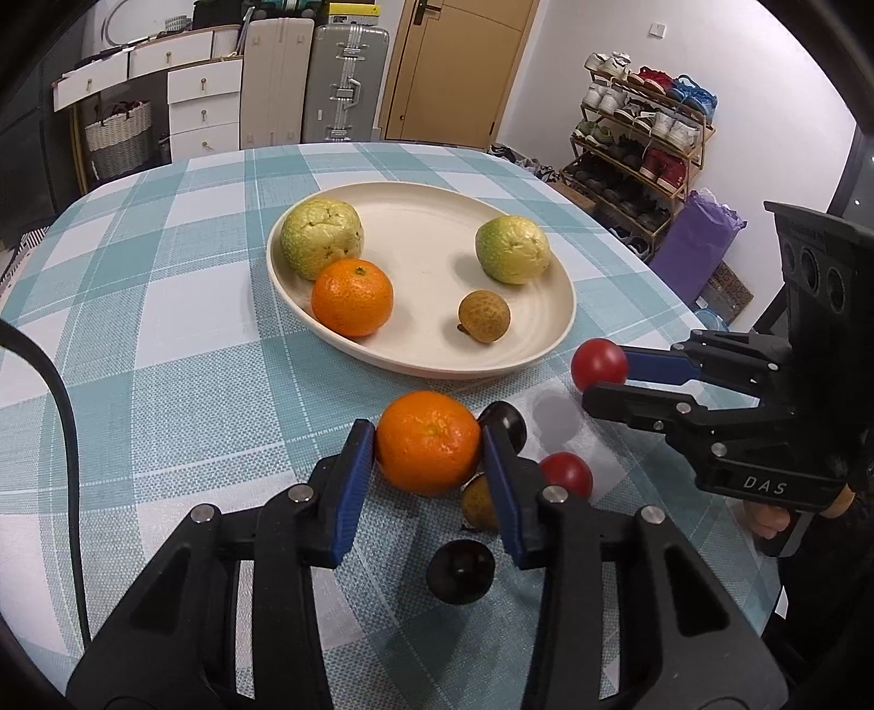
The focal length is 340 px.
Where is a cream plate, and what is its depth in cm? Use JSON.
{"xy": [437, 219], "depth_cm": 30.9}
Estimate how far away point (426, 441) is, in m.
0.119
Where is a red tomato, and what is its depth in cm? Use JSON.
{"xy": [598, 362], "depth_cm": 16.3}
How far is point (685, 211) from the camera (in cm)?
119.2
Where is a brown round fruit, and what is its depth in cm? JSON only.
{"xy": [484, 315], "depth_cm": 19.7}
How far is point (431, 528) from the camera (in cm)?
13.3
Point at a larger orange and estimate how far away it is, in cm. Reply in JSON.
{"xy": [427, 441], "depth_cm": 11.9}
